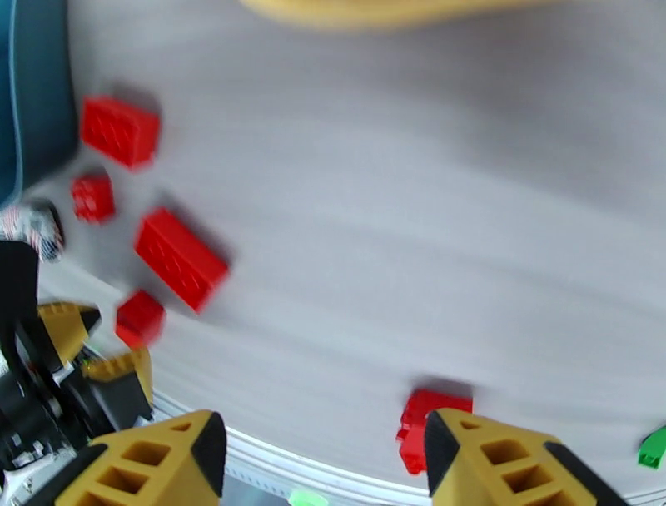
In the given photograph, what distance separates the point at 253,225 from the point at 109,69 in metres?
0.162

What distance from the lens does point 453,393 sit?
20.1cm

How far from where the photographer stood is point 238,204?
0.628 feet

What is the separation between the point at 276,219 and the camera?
188 mm

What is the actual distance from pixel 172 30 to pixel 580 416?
36.9 cm

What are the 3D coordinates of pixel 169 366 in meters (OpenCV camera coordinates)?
(-0.153, 0.103, 0.296)

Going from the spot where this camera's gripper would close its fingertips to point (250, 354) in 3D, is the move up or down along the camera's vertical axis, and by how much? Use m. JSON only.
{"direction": "down", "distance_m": 0.022}

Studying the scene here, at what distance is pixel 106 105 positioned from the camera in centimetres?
17.0

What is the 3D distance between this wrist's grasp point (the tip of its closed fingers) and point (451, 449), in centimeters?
3.4

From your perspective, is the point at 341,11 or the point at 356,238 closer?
the point at 341,11

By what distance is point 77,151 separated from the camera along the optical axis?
222mm

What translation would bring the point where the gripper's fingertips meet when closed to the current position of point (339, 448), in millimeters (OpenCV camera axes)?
(6, 113, 175)

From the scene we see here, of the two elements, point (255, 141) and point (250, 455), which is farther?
point (250, 455)

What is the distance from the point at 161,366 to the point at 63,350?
10.6 cm

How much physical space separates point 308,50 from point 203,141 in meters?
0.079

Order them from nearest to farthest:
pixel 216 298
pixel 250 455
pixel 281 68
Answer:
pixel 281 68
pixel 216 298
pixel 250 455

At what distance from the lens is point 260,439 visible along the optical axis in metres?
0.299

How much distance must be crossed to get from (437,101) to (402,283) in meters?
0.093

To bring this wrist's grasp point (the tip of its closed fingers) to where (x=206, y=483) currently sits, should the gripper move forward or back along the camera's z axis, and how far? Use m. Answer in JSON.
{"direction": "back", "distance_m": 0.019}

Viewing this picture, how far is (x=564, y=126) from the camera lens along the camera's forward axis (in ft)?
0.388

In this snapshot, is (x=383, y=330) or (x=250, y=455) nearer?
(x=383, y=330)

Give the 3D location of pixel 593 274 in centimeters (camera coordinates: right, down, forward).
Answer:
(13.7, 0.8, 14.0)

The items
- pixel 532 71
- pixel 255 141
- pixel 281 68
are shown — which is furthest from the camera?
pixel 255 141

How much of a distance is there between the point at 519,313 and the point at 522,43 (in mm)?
135

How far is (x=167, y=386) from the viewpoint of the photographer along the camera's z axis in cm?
31.6

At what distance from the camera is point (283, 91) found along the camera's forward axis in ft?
0.509

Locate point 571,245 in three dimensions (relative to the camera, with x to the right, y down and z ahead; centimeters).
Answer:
(11.9, -0.6, 14.0)
